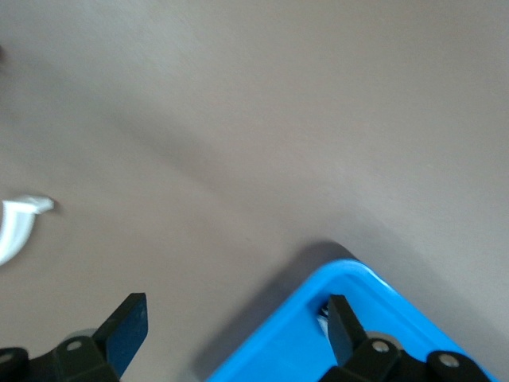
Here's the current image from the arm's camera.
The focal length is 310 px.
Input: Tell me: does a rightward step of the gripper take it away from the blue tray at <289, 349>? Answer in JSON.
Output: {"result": false}
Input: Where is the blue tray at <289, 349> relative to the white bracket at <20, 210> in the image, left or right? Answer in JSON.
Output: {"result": "right"}
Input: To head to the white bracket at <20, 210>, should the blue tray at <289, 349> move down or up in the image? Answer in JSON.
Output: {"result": "up"}
